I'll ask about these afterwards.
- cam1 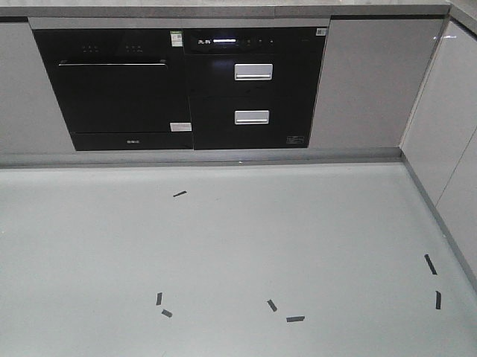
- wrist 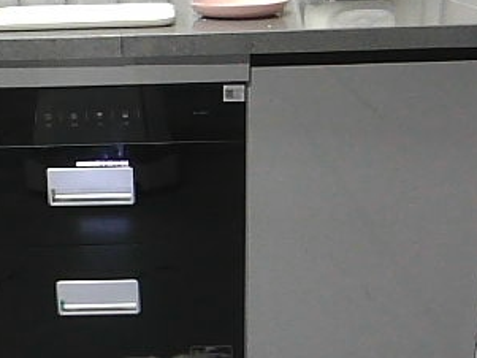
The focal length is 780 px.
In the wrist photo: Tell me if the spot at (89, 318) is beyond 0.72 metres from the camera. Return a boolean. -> True
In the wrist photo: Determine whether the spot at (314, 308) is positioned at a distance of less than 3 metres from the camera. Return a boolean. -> True
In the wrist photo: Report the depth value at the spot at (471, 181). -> About 1.52 metres
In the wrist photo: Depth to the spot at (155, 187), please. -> About 1.49 metres
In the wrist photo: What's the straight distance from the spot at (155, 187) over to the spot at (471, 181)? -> About 0.59 metres
